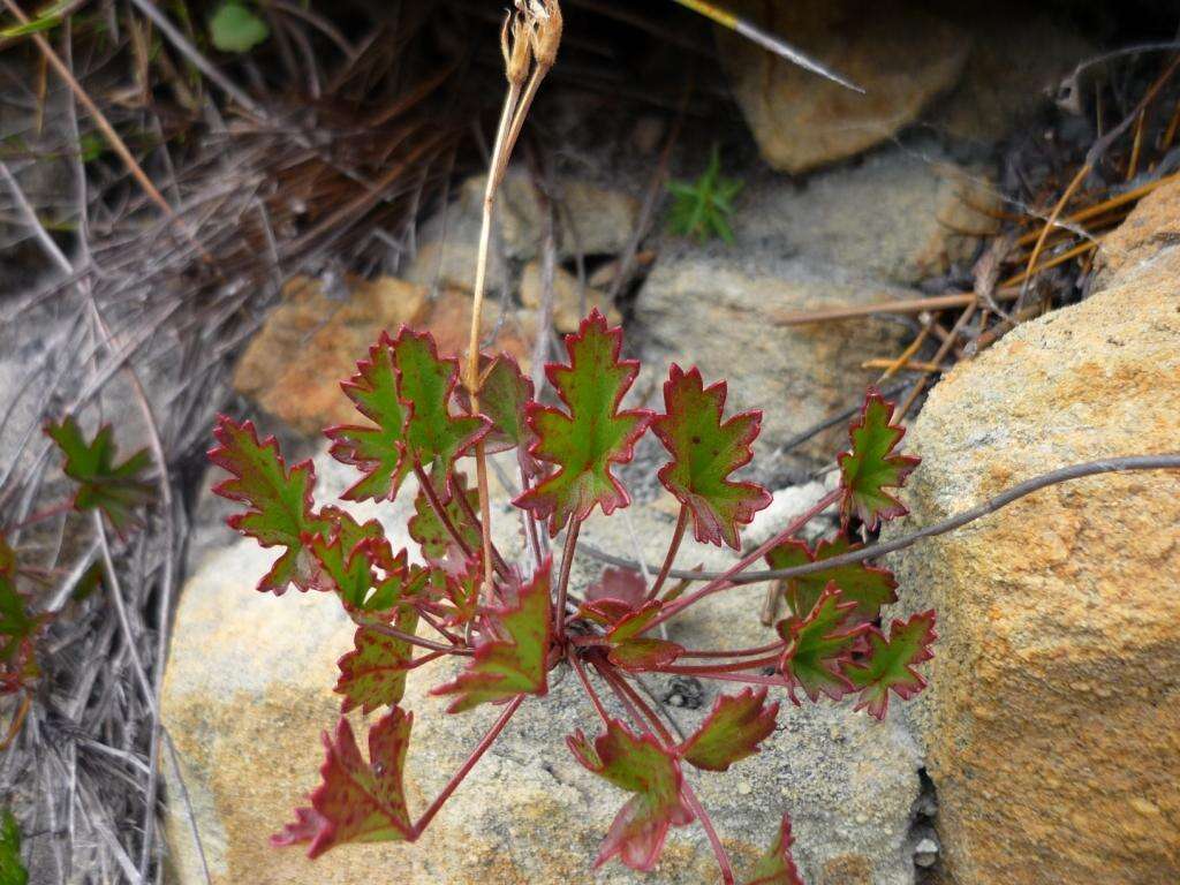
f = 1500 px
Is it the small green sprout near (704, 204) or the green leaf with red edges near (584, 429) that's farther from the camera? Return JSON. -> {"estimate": "small green sprout"}
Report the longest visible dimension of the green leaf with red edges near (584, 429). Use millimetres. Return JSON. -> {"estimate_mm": 32}
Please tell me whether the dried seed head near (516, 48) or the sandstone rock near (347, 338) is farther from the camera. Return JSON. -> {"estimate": "sandstone rock"}
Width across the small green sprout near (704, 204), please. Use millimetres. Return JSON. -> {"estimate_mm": 17}
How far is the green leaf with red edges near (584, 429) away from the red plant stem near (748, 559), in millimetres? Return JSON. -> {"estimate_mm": 35}
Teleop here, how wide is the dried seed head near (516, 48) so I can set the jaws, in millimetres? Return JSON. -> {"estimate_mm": 5}
